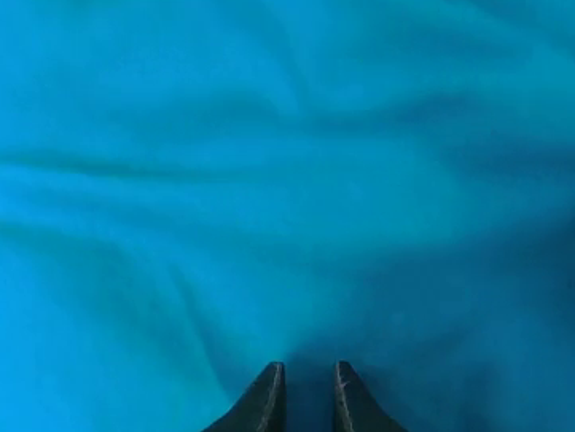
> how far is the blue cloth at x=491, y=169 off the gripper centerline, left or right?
38 mm to the right
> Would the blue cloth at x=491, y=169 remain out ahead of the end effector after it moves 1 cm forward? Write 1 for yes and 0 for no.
1
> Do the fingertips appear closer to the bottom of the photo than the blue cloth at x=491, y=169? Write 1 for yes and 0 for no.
1
